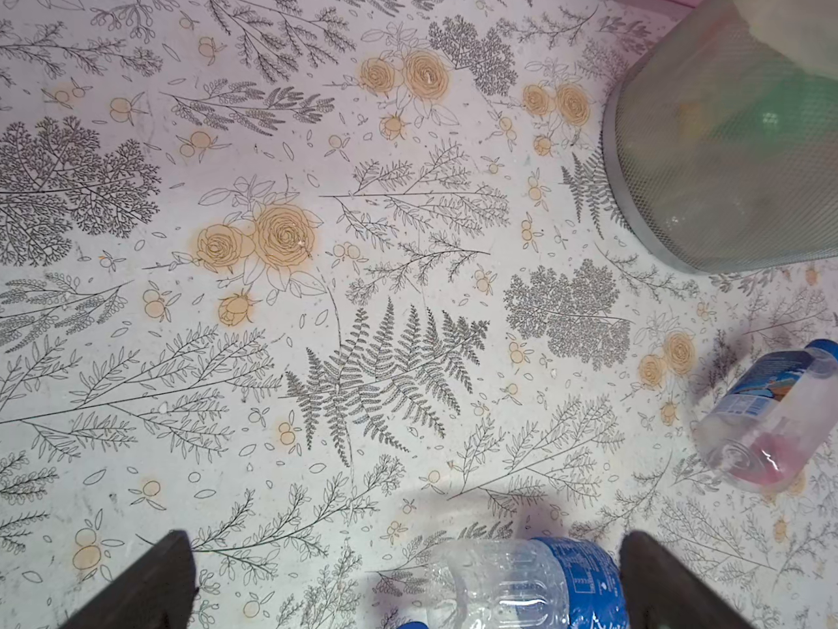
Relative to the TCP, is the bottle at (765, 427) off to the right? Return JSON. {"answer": true}
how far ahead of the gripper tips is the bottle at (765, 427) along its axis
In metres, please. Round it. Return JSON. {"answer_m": 0.21}
